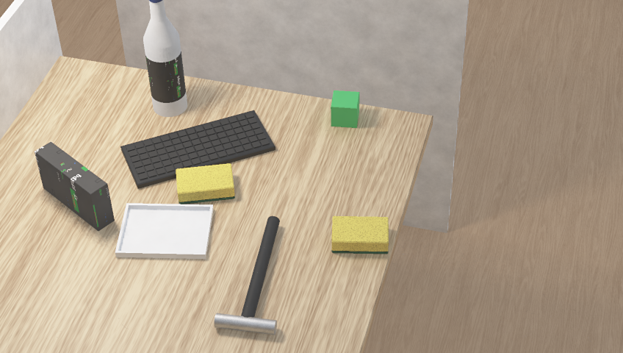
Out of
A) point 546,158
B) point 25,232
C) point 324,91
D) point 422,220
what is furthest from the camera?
point 546,158

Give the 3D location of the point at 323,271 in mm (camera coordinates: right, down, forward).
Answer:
(23, 180, 2175)

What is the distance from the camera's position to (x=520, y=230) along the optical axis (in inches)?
127.74

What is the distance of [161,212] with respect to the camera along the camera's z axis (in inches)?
90.37

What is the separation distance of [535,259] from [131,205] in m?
1.313

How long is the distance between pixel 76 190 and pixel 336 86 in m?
0.955

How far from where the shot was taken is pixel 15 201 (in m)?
2.330

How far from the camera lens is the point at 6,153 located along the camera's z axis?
2437 mm

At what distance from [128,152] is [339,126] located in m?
0.454

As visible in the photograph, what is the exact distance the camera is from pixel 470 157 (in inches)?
136.70

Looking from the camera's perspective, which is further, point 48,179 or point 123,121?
point 123,121

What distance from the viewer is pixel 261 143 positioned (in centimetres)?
242.0

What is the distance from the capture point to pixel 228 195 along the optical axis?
7.593 feet

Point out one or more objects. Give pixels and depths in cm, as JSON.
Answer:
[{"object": "sponge", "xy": [205, 184], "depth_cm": 230.8}, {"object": "box", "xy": [75, 186], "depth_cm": 222.7}]

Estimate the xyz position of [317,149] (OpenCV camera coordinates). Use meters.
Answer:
(0.012, -0.057, 2.427)

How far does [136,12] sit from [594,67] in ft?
5.223

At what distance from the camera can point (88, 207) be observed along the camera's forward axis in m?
2.233

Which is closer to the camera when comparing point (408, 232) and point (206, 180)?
point (206, 180)
